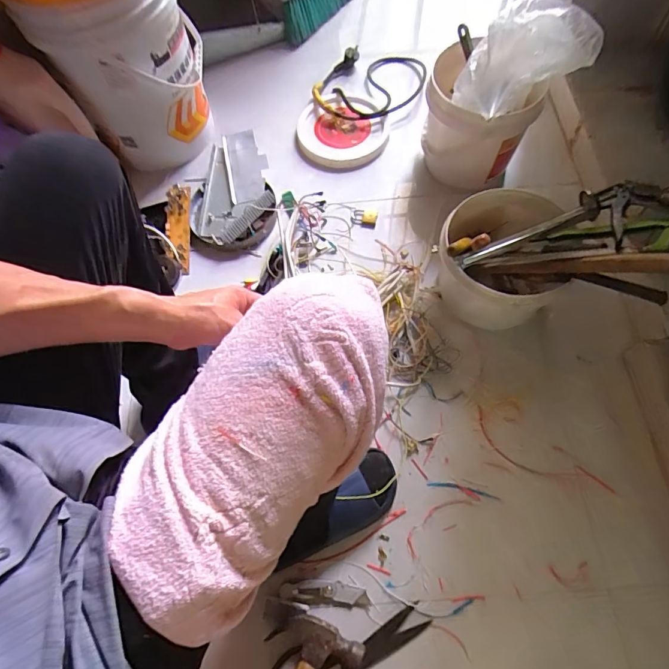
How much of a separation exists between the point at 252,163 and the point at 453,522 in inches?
34.40

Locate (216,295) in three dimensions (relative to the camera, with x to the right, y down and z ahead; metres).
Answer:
(-0.128, -0.042, 0.469)

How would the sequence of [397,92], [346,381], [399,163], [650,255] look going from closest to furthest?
1. [346,381]
2. [650,255]
3. [399,163]
4. [397,92]

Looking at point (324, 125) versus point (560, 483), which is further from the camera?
point (324, 125)

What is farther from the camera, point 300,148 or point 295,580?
point 300,148

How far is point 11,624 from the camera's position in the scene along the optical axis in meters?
0.234

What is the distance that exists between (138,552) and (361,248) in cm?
76.2

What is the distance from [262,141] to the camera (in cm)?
128.9

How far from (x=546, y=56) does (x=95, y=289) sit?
32.14 inches

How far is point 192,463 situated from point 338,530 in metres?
0.426

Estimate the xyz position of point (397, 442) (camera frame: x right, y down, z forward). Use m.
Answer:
(0.114, 0.195, 0.763)

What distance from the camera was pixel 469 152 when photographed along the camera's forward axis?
88.9 cm

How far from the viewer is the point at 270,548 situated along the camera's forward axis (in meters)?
0.338

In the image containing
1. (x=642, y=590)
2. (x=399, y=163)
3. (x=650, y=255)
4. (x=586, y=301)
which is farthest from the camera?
(x=399, y=163)

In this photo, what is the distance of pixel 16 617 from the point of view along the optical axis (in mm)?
237

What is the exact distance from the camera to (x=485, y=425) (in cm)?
76.9

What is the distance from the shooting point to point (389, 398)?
79.4 centimetres

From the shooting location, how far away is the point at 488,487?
72.0 centimetres

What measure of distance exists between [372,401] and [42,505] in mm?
243

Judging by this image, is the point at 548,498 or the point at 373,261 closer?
the point at 548,498

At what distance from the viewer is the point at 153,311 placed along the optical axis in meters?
0.436

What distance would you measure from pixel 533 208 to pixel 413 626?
743 mm

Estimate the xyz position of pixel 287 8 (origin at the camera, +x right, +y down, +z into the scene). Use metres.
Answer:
(-0.124, -0.862, 1.157)
